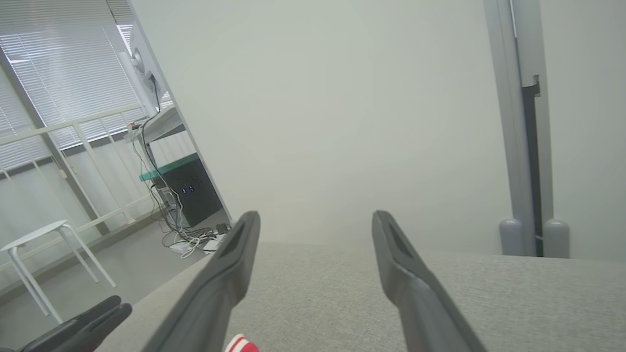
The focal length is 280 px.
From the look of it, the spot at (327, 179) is 79.4 cm from the camera.
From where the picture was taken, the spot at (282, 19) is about 69.0 cm away.
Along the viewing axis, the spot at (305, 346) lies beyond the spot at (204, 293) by 18.3 cm.
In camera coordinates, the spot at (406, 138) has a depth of 61.7 cm.
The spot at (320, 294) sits 32.2 cm from the camera.
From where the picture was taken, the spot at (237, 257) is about 8.2 cm away.
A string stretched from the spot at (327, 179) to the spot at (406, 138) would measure 25.9 cm.
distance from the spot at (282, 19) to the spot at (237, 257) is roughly 73.2 cm
